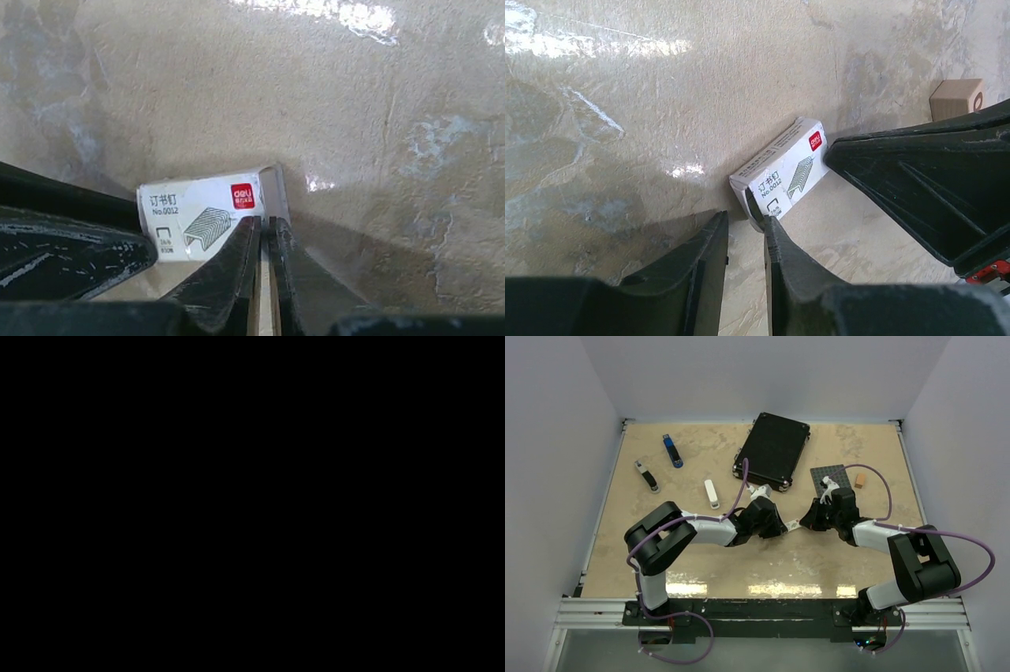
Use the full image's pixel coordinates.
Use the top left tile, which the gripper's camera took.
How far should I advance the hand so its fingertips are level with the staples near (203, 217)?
roughly 0.9 cm
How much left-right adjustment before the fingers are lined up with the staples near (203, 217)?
left by 2.2 cm
